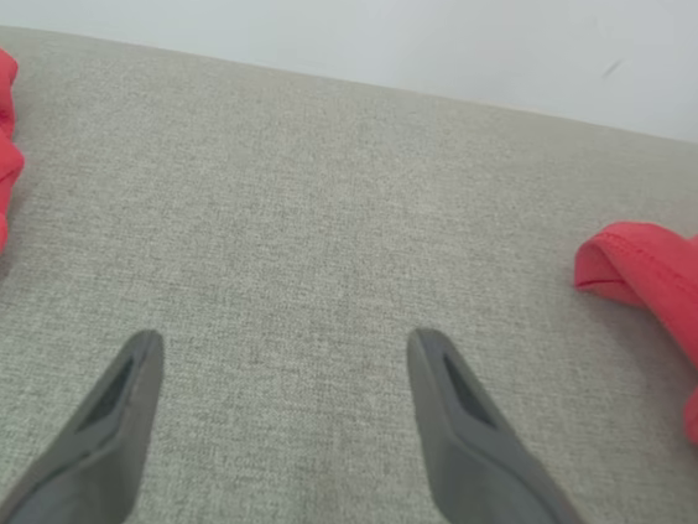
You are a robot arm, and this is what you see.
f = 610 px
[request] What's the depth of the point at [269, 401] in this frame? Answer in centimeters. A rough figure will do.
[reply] About 17 cm.
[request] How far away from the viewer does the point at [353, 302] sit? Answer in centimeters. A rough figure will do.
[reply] About 21 cm.
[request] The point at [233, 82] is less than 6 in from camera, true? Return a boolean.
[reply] False
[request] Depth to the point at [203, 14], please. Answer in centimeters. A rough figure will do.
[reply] About 55 cm.
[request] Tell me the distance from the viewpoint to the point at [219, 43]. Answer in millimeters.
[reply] About 562 mm.
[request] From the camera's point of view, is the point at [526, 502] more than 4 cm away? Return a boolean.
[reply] True
